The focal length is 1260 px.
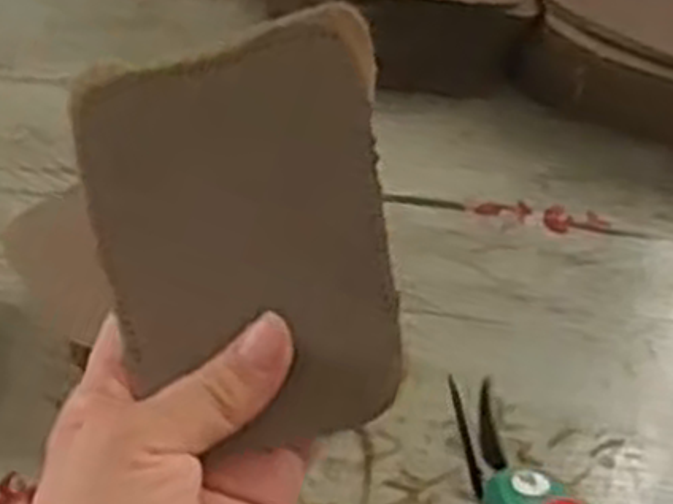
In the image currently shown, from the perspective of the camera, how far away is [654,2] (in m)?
0.654

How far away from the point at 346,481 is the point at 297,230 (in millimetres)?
194

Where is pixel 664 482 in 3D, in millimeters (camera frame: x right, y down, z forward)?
(137, 97, 536)

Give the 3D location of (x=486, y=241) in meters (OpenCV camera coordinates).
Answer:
(0.072, -0.005, 0.608)

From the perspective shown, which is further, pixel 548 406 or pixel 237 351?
pixel 548 406

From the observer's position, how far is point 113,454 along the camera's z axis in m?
0.325

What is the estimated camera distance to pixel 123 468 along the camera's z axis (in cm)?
32.2

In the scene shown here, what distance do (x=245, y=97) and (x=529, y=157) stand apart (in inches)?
12.55

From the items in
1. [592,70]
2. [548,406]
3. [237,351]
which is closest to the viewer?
[237,351]

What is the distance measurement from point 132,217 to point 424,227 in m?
0.262

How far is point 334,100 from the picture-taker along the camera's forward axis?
0.361 m

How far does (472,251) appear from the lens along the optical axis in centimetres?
60.4

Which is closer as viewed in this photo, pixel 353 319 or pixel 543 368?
pixel 353 319

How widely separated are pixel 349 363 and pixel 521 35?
346 mm

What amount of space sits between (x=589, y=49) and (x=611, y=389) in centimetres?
17.7

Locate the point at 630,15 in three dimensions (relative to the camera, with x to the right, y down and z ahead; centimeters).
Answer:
(14.9, -12.1, 65.1)

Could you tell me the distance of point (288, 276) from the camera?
1.167 feet

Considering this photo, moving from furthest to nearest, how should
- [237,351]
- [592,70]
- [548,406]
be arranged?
1. [592,70]
2. [548,406]
3. [237,351]

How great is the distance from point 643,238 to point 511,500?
0.313 m

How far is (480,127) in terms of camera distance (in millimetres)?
660

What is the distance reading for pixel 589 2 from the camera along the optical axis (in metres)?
0.653

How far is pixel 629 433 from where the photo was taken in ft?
1.798
